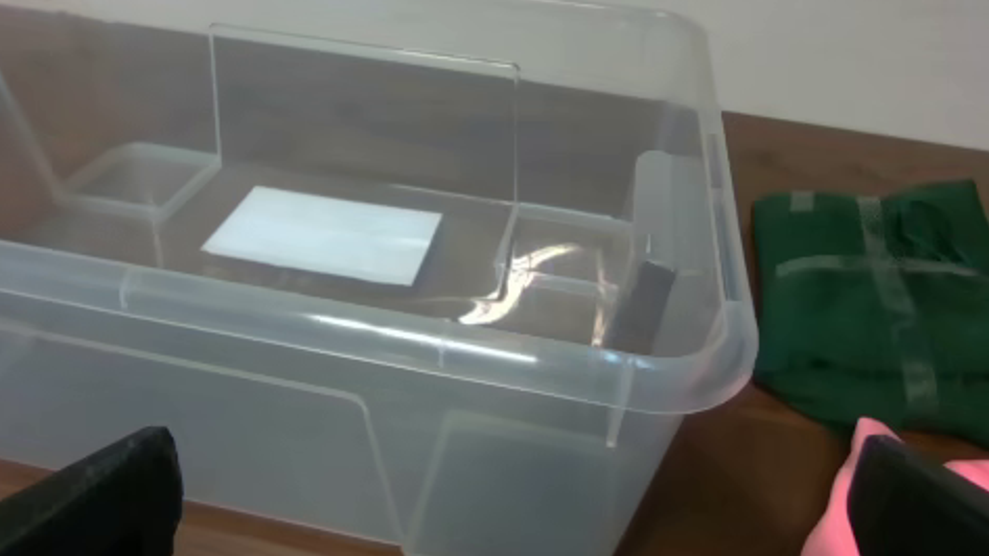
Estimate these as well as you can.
**Left or right: which way must the jaws travel to line up with the teal garment at [908, 343]?
A) right B) left**
A

**How far forward is the container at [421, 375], measured from the fingertips along where the gripper points?
A) 0.128 meters B) 0.074 meters**
B

**How far apart sideways are the gripper tips and the container, and in what direction?
A) right 0.025 meters B) left 0.025 meters**
B

